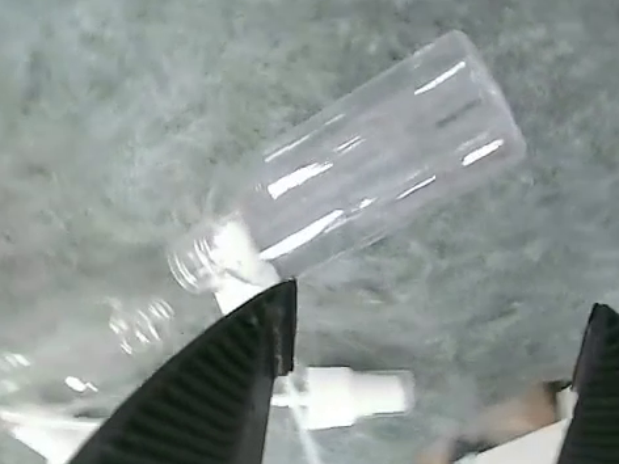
### Could you estimate how far the spot at pixel (605,106) is from the camera?
7.3 inches

### depth check: the spot at pixel (543,435) beyond the spot at pixel (586,198)? Write 1 for yes and 0 for no.
1

### how much behind the spot at pixel (74,93) is the spot at pixel (8,303)
1.6 inches

### Looking at this photo, what's the depth of the spot at pixel (105,174)?
8.5 inches

### For this image, determine the depth of the spot at pixel (223,92).
7.8 inches

### What is the distance between the spot at pixel (105,174) and the spot at pixel (74,93), measured point to point?
1.2 inches

